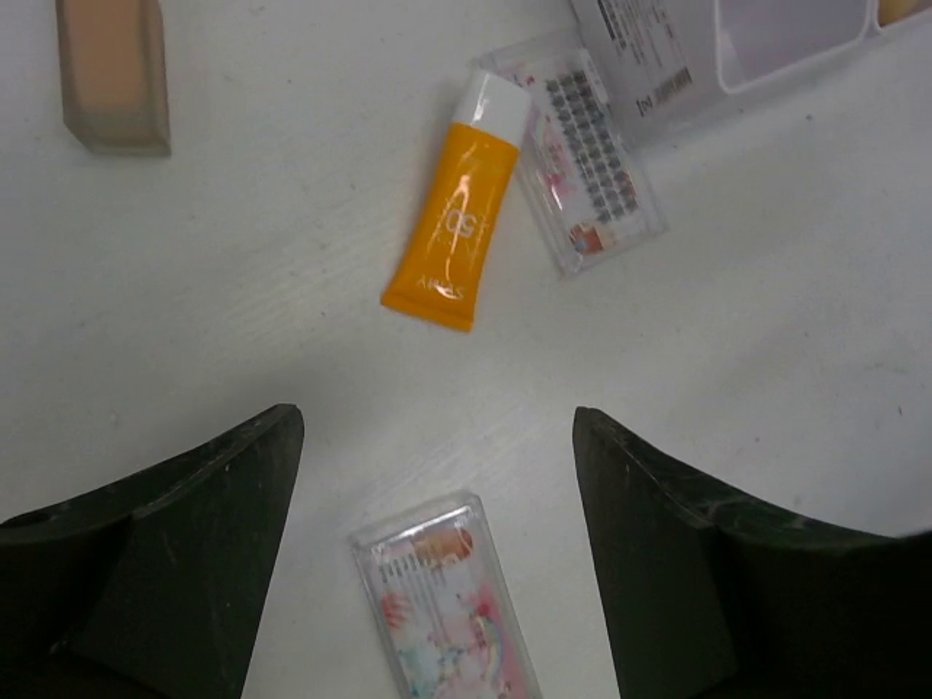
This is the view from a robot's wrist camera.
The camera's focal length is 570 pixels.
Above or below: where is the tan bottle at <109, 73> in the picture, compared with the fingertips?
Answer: above
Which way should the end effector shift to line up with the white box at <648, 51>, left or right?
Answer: right
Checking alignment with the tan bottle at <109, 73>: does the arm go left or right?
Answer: left
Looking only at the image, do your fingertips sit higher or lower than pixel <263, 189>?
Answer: lower
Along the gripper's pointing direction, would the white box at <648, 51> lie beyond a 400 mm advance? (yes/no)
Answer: no
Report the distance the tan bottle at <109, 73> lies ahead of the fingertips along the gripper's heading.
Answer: approximately 13.3 cm
